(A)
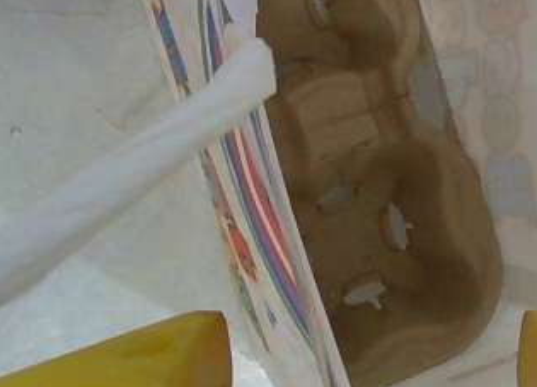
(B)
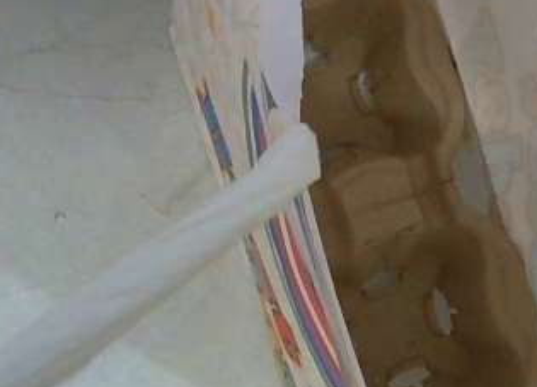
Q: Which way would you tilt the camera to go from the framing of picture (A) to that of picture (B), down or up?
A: up
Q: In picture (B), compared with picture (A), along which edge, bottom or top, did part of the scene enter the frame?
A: top
